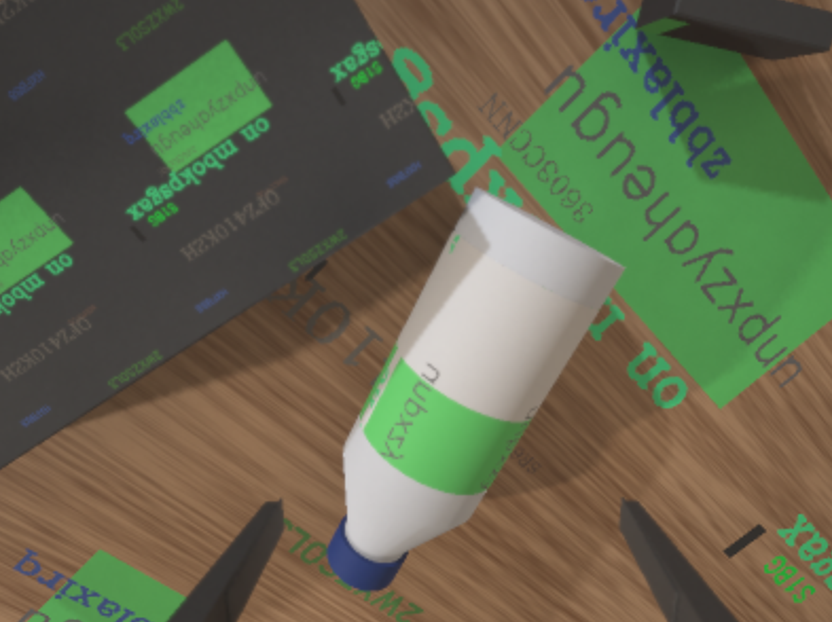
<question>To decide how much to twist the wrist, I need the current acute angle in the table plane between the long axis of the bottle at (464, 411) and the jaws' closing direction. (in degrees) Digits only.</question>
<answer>63</answer>
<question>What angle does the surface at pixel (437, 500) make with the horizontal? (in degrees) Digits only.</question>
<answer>7</answer>
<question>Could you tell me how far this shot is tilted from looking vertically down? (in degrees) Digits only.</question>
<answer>19</answer>
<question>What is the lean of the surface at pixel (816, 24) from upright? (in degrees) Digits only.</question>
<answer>89</answer>
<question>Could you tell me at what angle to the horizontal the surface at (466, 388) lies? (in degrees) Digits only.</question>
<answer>15</answer>
